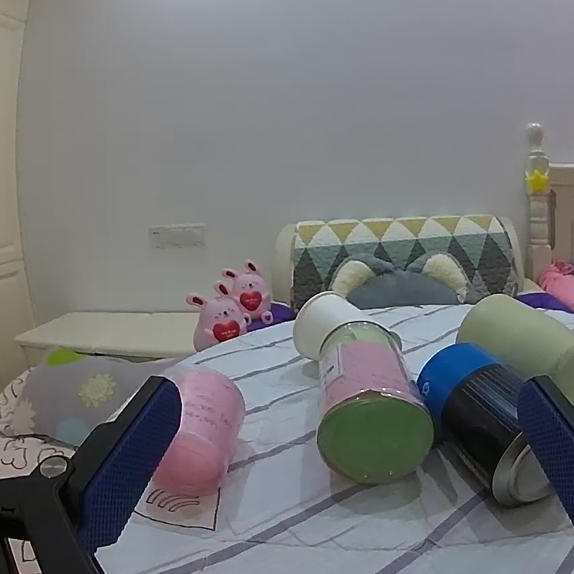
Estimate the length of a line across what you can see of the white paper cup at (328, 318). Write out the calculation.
Physical size ≈ 6.5 cm
Opposite edges: (294, 343), (349, 303)
Size in the image = √((349 − 294)² + (343 − 303)²) = 68 px
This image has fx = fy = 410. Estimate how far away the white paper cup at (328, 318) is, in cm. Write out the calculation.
Depth = focal length × physical size ÷ size in the image = 410 × 6.5 ÷ 68 = 39.2 cm
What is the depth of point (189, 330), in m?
1.278
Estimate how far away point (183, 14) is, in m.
1.249
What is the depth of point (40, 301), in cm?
154.5
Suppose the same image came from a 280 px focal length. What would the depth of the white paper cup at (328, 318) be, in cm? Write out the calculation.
Depth = focal length × physical size ÷ size in the image = 280 × 6.5 ÷ 68 = 26.8 cm
